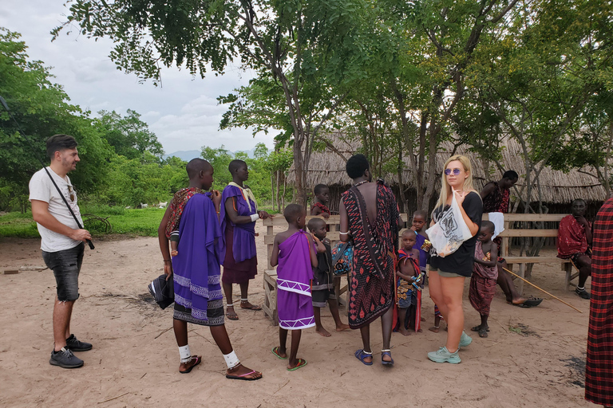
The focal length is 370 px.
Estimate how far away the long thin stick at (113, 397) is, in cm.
288.2
